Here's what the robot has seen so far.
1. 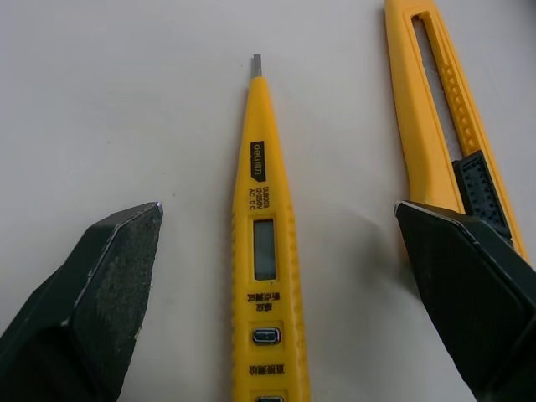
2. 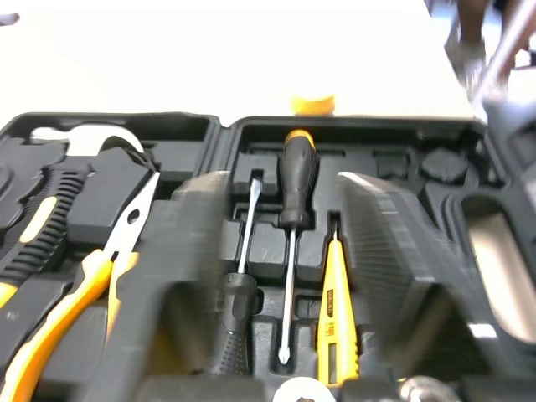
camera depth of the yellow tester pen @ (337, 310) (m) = 0.163
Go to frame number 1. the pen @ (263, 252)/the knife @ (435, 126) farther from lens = knife
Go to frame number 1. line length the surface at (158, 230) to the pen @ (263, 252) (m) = 0.032
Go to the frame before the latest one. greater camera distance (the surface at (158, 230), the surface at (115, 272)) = surface at (158, 230)
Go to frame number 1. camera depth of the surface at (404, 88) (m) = 0.126
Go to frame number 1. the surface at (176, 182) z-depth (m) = 0.107
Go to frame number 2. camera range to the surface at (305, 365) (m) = 0.151
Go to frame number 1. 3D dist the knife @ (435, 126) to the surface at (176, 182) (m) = 0.093
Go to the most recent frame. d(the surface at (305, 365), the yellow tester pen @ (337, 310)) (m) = 0.030
